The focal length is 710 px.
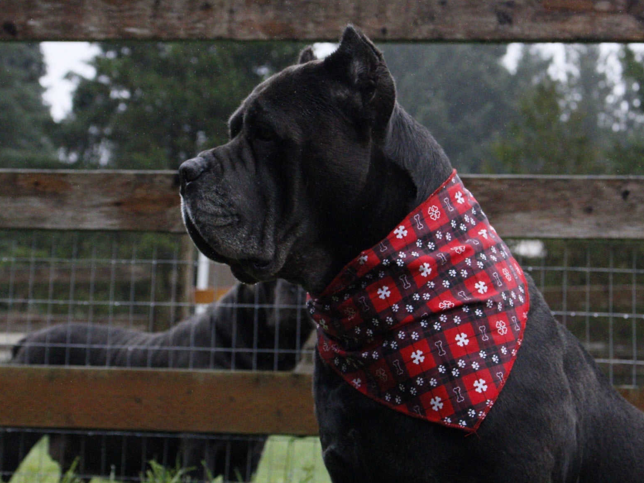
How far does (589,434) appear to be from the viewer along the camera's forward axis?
2.04 meters

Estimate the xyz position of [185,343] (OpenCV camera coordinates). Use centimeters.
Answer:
(-78, 58, 403)

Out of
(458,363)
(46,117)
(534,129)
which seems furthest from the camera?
(46,117)

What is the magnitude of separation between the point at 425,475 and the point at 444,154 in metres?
0.95

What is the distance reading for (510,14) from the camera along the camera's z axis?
2808mm

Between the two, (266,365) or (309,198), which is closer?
(309,198)

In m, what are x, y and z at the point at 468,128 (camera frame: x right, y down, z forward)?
(6.43, -4.95, 30.88)

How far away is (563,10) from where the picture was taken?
110 inches

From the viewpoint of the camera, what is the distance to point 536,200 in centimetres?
286

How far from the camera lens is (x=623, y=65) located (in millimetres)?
14145

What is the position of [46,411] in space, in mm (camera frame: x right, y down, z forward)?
(-1194, 738, 3082)

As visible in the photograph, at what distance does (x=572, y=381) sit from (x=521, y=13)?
1527 millimetres

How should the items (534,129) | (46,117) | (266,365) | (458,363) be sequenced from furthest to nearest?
(46,117) > (534,129) > (266,365) > (458,363)

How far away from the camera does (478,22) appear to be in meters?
2.82

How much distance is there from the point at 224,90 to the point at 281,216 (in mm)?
11855

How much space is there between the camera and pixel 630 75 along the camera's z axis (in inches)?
506

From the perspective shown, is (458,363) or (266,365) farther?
(266,365)

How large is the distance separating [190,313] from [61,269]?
602cm

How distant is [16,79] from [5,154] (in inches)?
154

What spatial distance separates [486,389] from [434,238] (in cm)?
44

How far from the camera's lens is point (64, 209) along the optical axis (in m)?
3.00

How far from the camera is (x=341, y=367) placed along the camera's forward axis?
2081 millimetres

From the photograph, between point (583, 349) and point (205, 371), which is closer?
point (583, 349)
